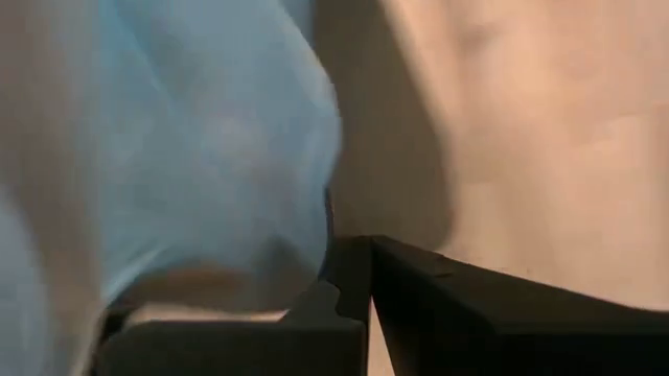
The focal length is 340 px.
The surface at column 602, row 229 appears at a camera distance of 9.9 inches.
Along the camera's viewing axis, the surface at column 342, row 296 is 2.7 inches out.
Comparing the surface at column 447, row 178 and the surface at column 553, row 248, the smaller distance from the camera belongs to the surface at column 553, row 248.
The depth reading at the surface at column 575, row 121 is 10.9 inches.
